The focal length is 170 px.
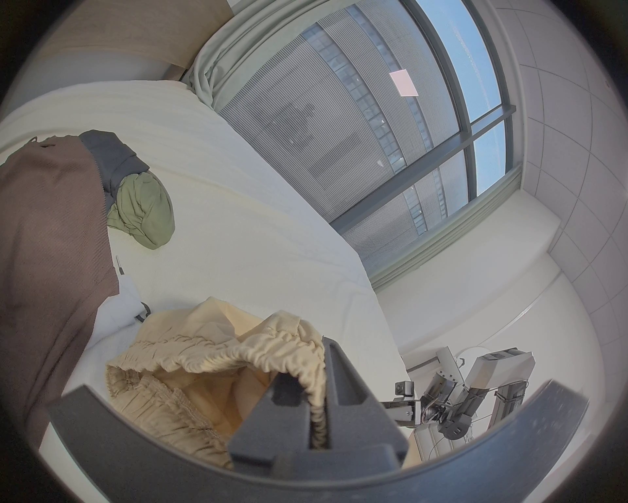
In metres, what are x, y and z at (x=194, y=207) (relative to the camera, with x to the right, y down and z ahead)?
(-0.248, -0.092, 0.306)

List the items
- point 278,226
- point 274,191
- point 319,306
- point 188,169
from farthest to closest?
1. point 274,191
2. point 278,226
3. point 319,306
4. point 188,169

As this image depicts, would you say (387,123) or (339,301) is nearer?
(339,301)

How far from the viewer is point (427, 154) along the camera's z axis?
4.040ft

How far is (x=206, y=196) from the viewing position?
0.35 metres

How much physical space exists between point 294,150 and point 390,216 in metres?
1.06

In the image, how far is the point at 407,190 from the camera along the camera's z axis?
1.36 metres

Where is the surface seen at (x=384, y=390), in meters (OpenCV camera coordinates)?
(0.275, 0.532, 0.509)

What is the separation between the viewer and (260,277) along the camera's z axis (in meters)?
0.37

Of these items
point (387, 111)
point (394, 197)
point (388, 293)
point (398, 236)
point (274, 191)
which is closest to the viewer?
point (274, 191)

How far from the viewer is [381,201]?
4.496ft

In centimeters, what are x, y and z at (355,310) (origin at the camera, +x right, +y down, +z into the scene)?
(19.4, 26.6, 73.9)

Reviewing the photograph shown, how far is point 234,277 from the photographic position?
308mm

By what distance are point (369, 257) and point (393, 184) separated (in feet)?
2.75

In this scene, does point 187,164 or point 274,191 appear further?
point 274,191

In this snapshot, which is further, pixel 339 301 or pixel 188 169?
pixel 339 301

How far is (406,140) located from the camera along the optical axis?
3.781ft

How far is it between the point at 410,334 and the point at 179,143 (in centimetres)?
243.7

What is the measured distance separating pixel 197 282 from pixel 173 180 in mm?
235

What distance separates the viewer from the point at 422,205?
59.56 inches

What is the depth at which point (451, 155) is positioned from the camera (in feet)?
3.70

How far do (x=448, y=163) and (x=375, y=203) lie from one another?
87.4 cm

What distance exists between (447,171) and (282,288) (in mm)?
1858
